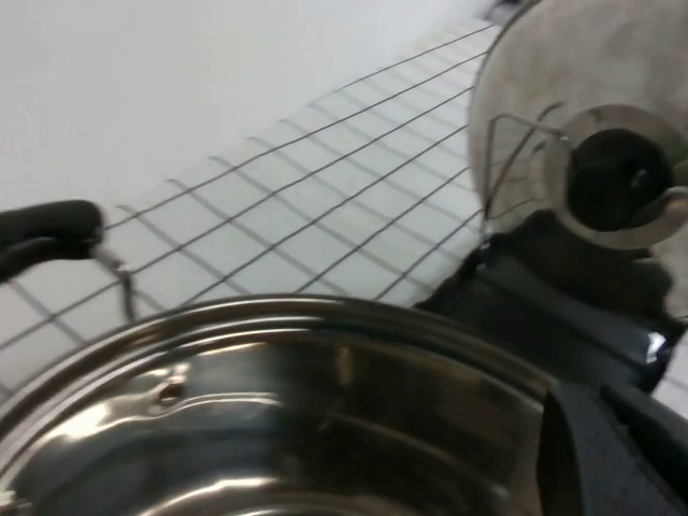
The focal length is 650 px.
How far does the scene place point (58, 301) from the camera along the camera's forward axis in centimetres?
40.9

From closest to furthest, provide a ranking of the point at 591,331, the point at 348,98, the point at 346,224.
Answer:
the point at 591,331 → the point at 346,224 → the point at 348,98

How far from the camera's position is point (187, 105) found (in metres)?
0.527

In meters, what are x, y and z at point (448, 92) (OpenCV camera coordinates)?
(0.137, -0.220, 0.822)

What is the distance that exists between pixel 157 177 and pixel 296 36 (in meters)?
0.189

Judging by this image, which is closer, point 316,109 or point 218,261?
point 218,261

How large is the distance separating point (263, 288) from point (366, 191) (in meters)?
0.178

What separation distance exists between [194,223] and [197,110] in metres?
0.104

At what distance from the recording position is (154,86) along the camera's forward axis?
0.487 metres

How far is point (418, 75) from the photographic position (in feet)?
2.745

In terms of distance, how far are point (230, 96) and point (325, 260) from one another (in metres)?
0.178

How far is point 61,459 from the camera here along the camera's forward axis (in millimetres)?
247

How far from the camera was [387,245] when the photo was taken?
0.535 metres

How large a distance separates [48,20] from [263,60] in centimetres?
22.3

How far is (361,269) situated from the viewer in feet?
1.646

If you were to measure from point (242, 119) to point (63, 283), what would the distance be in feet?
0.808

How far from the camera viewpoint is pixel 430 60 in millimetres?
886

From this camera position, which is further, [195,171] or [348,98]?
[348,98]

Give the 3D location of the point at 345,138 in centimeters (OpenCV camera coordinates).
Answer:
(0.6, -13.3, 67.0)

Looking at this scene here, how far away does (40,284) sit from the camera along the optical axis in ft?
1.369

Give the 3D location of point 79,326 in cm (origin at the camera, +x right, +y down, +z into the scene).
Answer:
(-15.8, 3.6, 39.7)

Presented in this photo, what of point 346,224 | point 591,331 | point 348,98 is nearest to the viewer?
point 591,331

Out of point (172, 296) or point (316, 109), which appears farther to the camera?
point (316, 109)
